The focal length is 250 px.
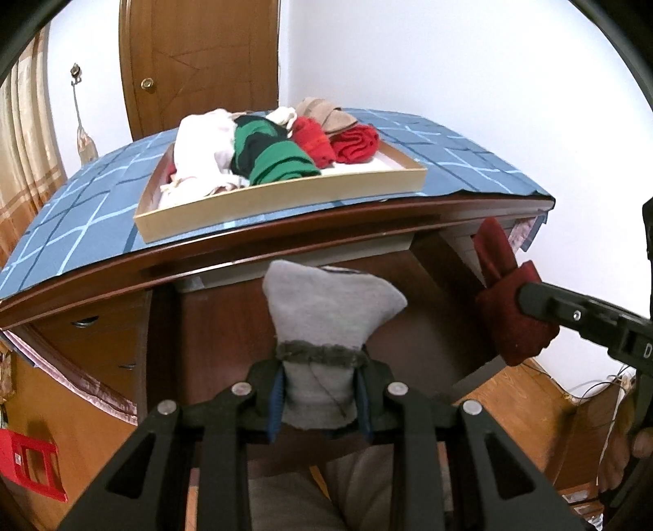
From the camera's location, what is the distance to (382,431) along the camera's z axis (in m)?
0.06

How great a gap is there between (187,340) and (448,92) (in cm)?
98.9

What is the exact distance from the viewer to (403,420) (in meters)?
0.06

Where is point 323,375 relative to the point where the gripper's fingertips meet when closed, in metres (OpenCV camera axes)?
(0.002, 0.000, -0.043)

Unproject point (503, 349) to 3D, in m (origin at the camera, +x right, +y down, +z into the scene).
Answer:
(0.115, 0.044, 0.120)

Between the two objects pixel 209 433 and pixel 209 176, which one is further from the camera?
pixel 209 176

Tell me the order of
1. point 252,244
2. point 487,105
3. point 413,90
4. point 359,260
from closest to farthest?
point 252,244 → point 359,260 → point 487,105 → point 413,90

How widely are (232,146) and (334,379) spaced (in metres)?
0.24

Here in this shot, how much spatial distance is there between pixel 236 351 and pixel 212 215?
0.17m

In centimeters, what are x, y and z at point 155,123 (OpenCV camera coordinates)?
(-85.5, -81.4, 89.9)

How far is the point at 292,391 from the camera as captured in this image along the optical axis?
0.294ft

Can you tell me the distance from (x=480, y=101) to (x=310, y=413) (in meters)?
0.92

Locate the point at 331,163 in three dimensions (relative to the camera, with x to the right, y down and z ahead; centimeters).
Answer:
(1.5, -14.9, 29.8)

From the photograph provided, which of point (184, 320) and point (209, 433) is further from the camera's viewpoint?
point (184, 320)

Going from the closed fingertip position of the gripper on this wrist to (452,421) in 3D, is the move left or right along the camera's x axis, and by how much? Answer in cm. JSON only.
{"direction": "right", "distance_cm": 4.3}

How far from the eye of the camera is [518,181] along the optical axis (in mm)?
352

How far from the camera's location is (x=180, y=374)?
255 millimetres

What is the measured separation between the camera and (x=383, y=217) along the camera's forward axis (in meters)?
0.26

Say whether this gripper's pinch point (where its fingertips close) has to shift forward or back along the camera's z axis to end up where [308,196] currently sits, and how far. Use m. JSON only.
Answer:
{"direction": "forward", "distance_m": 0.092}

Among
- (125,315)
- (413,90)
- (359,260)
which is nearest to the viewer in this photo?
(125,315)

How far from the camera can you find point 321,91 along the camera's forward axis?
105.1 cm

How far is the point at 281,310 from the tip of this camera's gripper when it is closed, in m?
0.04

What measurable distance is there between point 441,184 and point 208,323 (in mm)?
360

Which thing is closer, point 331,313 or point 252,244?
point 331,313

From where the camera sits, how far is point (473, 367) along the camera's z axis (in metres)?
0.28

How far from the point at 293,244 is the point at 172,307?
19.4cm

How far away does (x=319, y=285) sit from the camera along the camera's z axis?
10.4 cm
